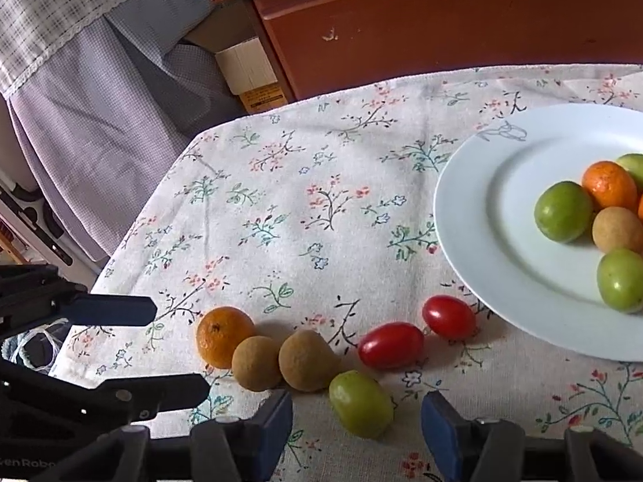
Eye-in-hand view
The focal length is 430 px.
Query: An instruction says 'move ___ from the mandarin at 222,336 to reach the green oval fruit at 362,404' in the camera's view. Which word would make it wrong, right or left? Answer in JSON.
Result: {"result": "left"}
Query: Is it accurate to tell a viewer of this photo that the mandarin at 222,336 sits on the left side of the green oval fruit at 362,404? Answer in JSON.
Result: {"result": "yes"}
